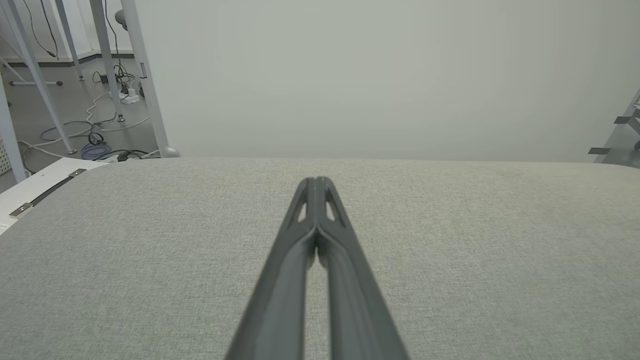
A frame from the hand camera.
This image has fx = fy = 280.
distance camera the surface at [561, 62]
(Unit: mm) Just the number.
608

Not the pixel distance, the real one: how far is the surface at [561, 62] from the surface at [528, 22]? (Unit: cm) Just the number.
13.6

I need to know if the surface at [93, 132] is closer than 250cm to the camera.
Yes

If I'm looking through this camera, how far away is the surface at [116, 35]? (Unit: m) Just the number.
2.092

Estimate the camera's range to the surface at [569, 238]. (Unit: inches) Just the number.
12.8

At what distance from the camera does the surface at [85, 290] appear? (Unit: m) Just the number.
0.234

